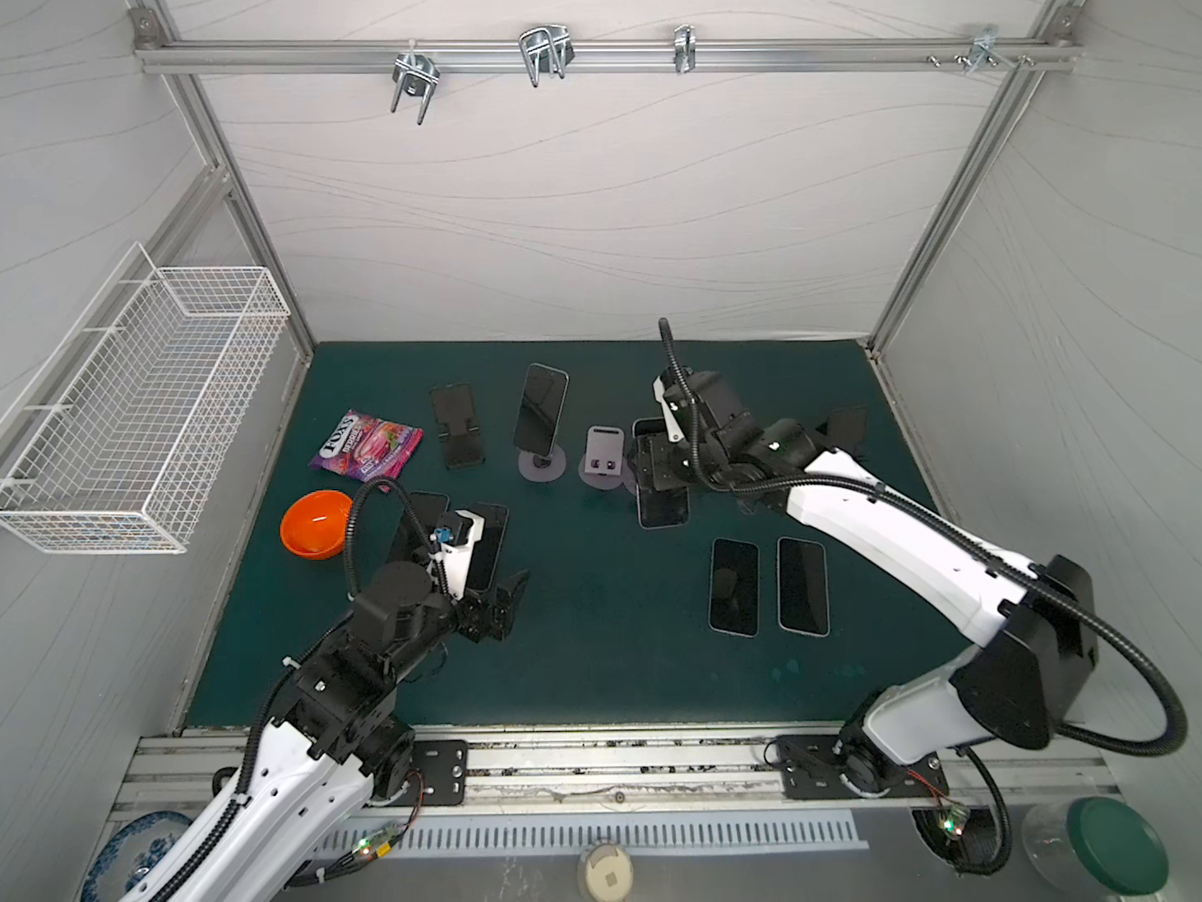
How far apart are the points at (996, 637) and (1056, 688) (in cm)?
6.1
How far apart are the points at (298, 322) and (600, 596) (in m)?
0.796
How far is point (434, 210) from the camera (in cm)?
104.1
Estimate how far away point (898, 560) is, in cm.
49.3
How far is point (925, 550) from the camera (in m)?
0.475
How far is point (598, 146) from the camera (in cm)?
93.6
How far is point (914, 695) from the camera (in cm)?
58.6
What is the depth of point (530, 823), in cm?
71.9
